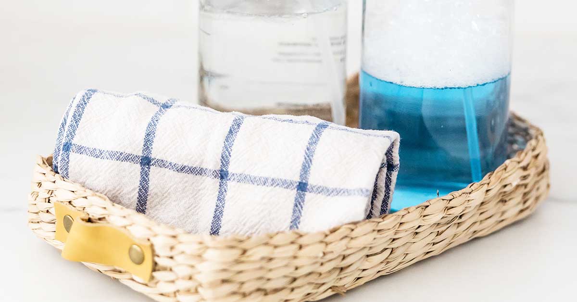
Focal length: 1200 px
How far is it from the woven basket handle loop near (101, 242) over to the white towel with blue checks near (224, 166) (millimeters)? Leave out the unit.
78
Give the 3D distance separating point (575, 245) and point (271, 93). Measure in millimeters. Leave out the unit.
232
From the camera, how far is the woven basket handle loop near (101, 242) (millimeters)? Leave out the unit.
643
